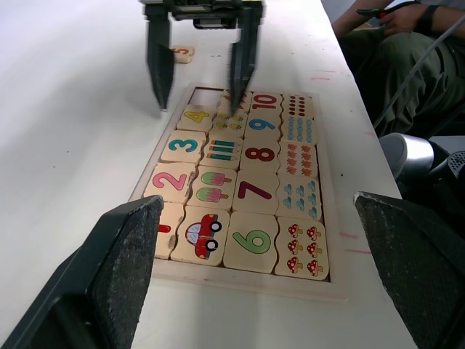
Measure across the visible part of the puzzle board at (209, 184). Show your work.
Physical size ≈ 13.0 cm
Edges: (141, 177), (334, 198)
Size in pixels = √((334 - 141)² + (198 - 177)²) = 194 px
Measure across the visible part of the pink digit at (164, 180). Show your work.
Physical size ≈ 2.2 cm
Edges: (152, 179), (184, 182)
Size in pixels = √((184 - 152)² + (182 - 179)²) = 32 px
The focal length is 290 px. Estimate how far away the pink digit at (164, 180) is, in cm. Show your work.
Depth = focal length × physical size / size in pixels = 290 × 2.2 / 32 = 19.9 cm
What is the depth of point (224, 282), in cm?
14.7
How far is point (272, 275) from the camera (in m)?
0.150
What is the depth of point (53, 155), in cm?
21.0
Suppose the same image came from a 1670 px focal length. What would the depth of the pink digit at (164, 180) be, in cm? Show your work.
Depth = focal length × physical size / size in pixels = 1670 × 2.2 / 32 = 114.8 cm
